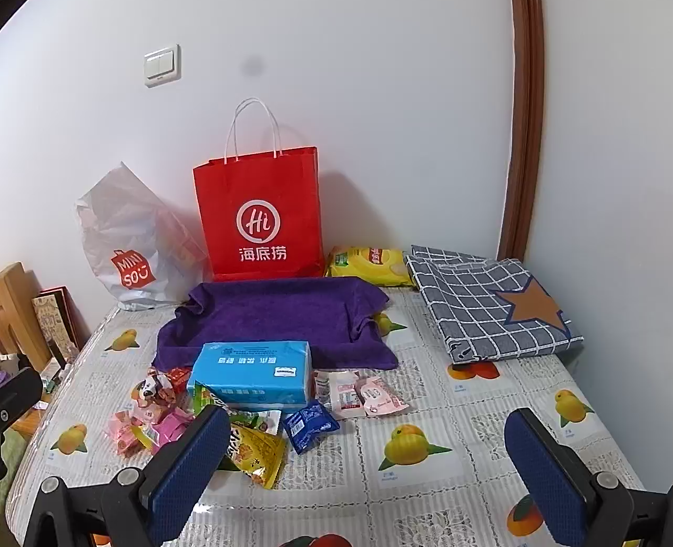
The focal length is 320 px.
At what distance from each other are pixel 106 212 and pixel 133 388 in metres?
0.312

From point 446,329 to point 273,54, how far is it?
0.631 m

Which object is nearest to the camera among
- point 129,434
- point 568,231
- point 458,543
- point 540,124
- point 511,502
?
point 458,543

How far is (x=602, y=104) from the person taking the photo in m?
0.365

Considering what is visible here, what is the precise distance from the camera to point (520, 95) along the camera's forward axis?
1.862 feet

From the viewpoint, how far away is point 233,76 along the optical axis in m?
0.569

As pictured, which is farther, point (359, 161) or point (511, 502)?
point (359, 161)

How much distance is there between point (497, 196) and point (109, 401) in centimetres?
90.2

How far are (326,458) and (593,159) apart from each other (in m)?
0.645

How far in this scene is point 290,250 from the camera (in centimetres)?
60.8

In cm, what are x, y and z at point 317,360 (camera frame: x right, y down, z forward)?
(-2.8, 12.4, 45.1)

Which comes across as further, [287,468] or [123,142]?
[123,142]

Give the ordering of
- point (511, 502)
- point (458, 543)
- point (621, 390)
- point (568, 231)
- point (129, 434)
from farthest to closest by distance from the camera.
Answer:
point (568, 231) → point (621, 390) → point (129, 434) → point (511, 502) → point (458, 543)

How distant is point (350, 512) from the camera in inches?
10.18

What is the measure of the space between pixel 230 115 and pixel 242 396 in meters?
0.554

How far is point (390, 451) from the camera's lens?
324 millimetres

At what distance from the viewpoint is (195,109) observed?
1.944ft

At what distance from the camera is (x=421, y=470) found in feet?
0.970

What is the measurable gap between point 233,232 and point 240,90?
30.8 centimetres

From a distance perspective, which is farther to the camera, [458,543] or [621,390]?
[621,390]

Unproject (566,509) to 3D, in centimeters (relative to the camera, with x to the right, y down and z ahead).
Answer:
(5.6, 5.7, 4.8)

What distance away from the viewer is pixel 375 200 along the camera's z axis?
2.321 feet

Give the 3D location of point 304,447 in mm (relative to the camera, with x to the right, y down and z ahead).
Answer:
(-40, 196, 329)
